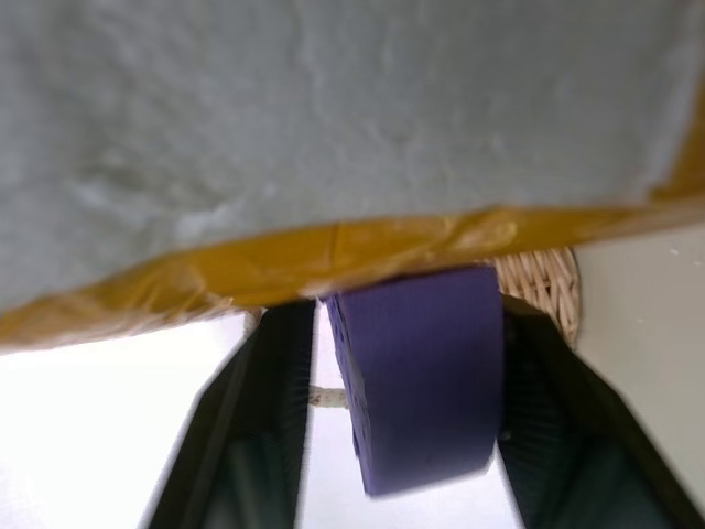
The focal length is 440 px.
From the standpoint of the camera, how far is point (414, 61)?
0.06m

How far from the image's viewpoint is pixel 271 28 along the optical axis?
0.06 meters

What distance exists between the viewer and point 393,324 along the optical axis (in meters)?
0.07

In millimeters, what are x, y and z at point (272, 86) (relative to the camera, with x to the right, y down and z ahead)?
(-11, -26, 63)

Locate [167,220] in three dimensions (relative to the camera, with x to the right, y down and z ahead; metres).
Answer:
(-0.031, -0.008, 0.074)

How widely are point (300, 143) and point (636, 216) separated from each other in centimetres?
6.5

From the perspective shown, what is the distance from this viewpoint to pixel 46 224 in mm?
70

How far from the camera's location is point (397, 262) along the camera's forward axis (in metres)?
0.07

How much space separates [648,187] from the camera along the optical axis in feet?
0.26

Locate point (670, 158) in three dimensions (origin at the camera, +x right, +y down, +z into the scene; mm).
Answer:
(57, -19, 77)

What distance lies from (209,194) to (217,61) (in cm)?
2.1

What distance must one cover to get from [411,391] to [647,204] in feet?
0.19

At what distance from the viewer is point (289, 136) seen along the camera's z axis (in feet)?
0.22

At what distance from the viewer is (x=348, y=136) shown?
0.07m

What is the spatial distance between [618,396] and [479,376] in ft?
0.07

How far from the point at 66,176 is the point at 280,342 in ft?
0.14

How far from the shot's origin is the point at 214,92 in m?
0.06
